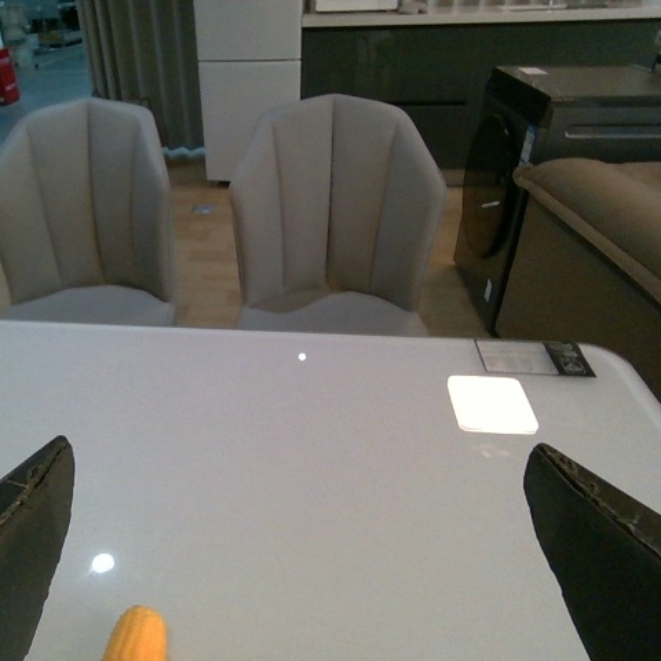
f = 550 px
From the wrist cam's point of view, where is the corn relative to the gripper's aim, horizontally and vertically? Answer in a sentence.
Lining up the fingers on the corn means moving them 3.4 inches left and 11.6 inches down.
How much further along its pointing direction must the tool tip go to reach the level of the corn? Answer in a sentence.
Along the gripper's pointing direction, the corn lies ahead of the fingertips by 5.6 inches.
